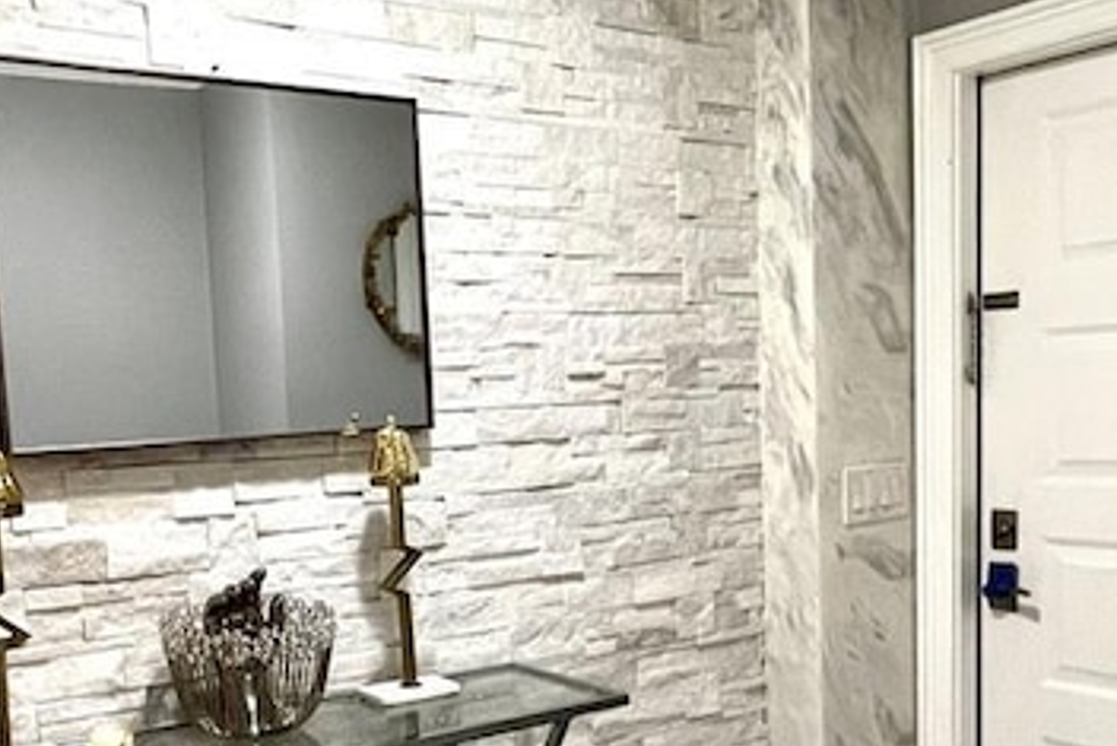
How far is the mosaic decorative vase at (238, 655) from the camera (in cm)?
196.3
